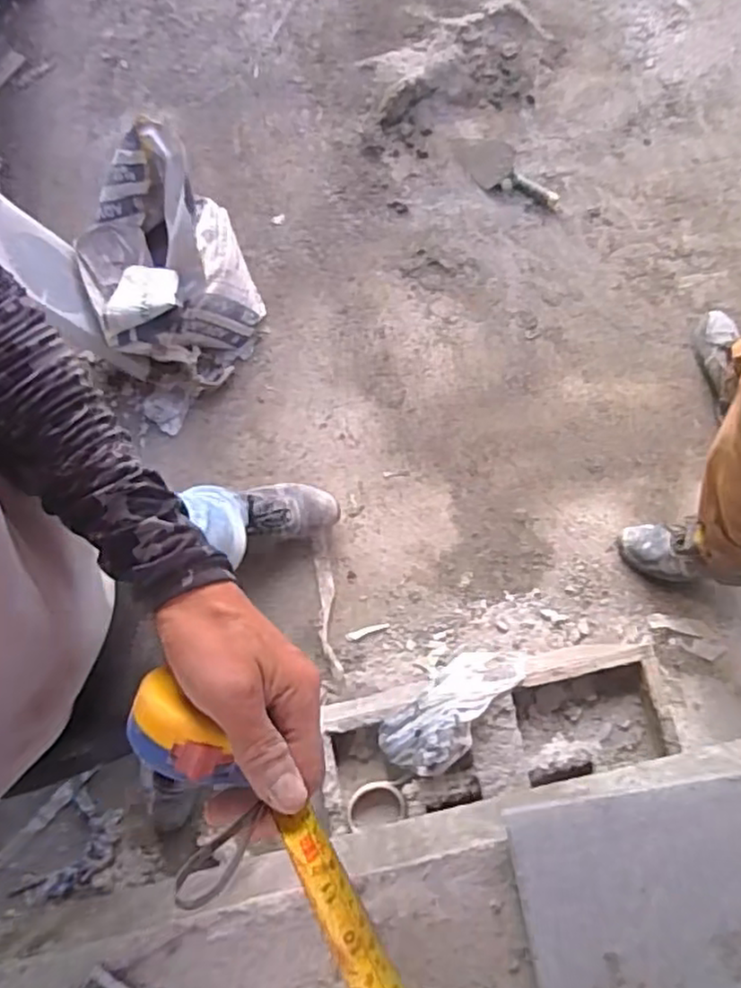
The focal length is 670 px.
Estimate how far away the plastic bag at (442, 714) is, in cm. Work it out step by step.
Edges: (394, 765), (518, 653)
Actual size ≈ 24.8 cm
Size in pixels = sqrt((518 - 394)^2 + (765 - 653)^2) = 167 px
Depth = focal length * actual size / size in pixels = 670 * 24.8 / 167 = 99.5 cm
